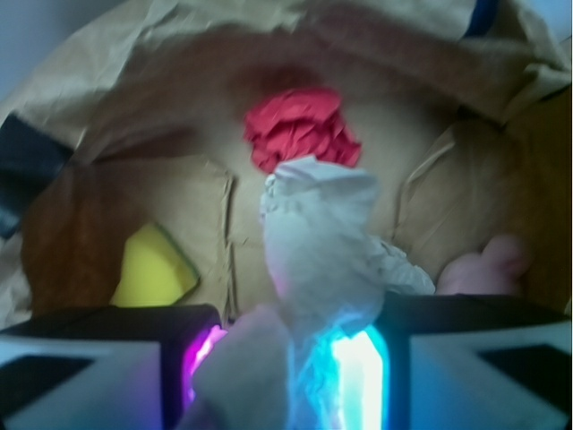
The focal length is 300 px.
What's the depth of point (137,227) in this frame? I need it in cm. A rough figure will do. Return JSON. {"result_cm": 19}
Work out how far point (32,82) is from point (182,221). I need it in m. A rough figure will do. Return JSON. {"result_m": 0.11}
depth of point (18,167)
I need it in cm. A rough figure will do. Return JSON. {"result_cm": 9}
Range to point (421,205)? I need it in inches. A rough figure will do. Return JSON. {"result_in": 7}
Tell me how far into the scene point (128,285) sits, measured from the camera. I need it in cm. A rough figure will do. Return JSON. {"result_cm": 16}
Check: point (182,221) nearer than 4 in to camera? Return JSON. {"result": false}
